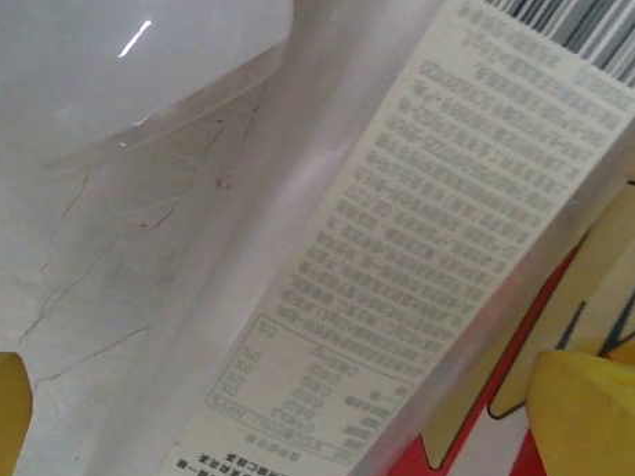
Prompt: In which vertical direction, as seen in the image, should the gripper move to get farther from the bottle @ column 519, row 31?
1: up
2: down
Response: 2: down

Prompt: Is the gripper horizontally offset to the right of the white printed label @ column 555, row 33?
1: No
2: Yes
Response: 1: No

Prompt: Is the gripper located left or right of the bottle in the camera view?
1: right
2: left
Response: 2: left

